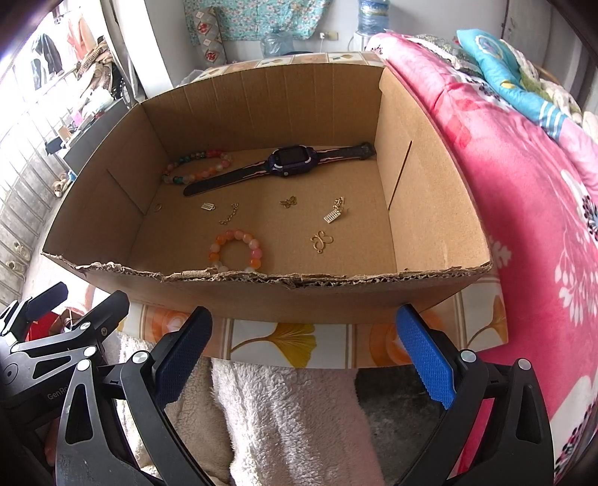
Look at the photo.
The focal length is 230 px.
pixel of the cardboard box	<336, 295>
dark watch pixel	<292, 162>
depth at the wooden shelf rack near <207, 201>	No wooden shelf rack in this image
